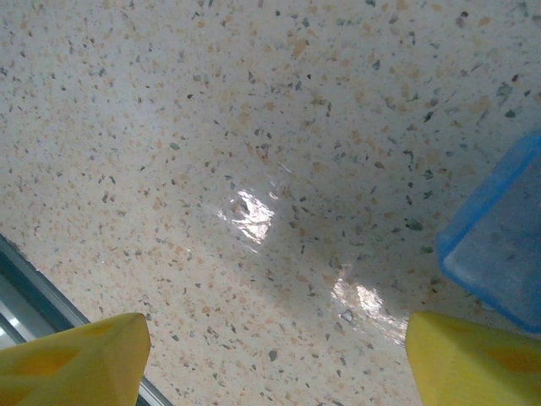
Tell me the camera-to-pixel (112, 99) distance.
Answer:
13.8 centimeters.
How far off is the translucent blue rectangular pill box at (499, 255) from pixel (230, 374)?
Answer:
11.0 centimeters.
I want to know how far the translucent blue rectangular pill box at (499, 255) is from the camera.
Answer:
8.8 centimeters.
